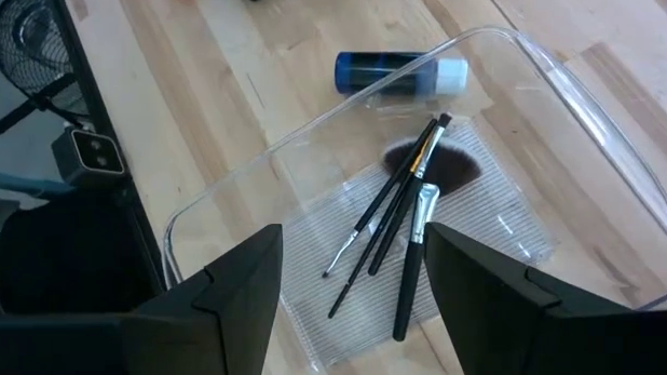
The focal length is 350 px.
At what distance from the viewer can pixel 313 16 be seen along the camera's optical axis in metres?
0.32

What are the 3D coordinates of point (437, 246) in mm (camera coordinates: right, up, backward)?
(31, -18, -105)

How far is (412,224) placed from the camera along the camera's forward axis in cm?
26.6

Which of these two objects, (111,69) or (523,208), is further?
(111,69)

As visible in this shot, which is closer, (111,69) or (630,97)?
(630,97)

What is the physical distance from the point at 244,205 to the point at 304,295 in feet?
0.31

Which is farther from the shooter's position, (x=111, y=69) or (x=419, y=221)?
(x=111, y=69)

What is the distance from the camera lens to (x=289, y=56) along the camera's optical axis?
0.32 meters

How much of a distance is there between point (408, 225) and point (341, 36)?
177 millimetres

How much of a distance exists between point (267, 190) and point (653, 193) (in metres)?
0.29

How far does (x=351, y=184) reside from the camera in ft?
0.96

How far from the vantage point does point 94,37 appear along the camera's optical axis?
382mm

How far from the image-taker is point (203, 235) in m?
0.32

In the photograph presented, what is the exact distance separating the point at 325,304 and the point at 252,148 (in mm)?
150

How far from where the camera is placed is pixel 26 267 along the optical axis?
1.206 feet

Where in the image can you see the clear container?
(307, 175)

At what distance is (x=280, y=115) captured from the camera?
31.8cm

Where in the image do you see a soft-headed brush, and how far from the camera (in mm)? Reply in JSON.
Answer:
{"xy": [435, 162], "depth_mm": 267}

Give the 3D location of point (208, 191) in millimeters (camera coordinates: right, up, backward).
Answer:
(-116, -4, -324)
